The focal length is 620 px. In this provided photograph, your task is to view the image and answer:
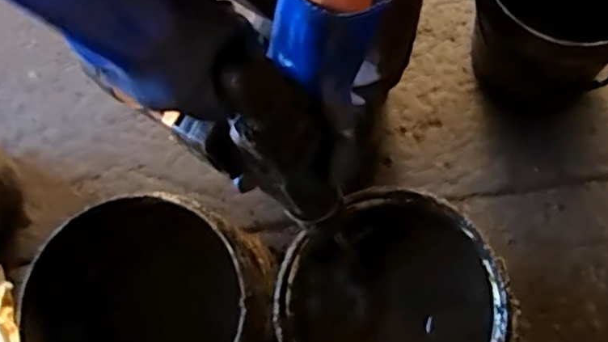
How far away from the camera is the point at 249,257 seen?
0.97m

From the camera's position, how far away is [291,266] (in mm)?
900

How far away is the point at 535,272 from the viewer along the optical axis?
3.890ft

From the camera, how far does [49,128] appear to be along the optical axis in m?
1.43

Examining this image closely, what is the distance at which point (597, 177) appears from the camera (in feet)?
3.98

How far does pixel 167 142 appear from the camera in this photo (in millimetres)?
1365

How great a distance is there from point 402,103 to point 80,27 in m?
0.97

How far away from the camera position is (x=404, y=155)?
1.29 meters

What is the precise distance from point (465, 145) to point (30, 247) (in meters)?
0.91

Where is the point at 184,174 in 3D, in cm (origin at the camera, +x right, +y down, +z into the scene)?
(-23.7, 0.2, 136.8)

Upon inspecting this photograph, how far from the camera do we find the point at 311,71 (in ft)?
1.81

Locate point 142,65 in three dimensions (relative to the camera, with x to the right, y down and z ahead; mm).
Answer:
(-105, -73, 439)

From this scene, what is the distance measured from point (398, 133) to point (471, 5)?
0.35 metres

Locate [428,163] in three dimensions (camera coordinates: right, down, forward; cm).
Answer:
(26.4, -1.5, 128.0)

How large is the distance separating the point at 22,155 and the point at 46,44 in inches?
9.43

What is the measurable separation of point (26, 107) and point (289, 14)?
3.520 feet

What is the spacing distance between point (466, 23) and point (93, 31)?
1.07 meters

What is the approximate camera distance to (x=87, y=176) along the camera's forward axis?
1.40 metres
